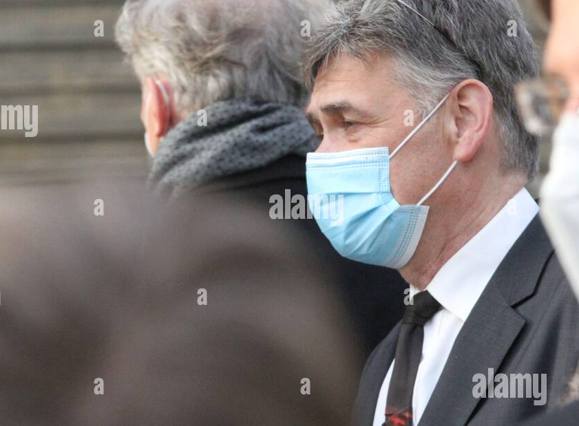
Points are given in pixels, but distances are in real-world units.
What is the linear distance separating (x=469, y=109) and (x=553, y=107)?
3.47 ft

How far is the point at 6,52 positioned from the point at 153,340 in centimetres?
727

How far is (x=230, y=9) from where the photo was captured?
3.71 m

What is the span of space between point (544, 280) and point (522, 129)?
52 cm

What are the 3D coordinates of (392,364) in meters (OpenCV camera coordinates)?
(0.26, 0.38, 2.98)

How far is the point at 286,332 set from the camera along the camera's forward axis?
46.7 inches

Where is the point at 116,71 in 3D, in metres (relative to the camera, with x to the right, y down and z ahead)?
(-1.14, -0.93, 7.90)

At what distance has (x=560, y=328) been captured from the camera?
266 centimetres

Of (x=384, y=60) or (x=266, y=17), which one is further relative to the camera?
(x=266, y=17)

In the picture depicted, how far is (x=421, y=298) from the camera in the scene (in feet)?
9.81

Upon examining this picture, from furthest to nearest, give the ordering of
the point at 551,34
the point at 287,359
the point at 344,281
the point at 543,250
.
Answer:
1. the point at 344,281
2. the point at 543,250
3. the point at 551,34
4. the point at 287,359

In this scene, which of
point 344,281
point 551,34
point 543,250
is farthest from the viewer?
point 344,281

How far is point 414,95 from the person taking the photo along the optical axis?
312 cm

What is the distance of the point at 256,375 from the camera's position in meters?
1.17

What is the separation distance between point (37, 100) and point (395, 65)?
16.8 feet

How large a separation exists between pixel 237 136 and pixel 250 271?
227 cm

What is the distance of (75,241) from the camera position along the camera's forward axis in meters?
1.12

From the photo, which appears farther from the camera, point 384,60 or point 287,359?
point 384,60

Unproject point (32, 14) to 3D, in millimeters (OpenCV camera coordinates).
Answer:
(-1809, -1401, 8490)

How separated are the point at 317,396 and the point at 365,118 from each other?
2.04 m

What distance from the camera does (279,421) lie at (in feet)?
3.87

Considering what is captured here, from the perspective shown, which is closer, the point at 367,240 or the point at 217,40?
the point at 367,240

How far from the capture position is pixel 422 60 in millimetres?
3107
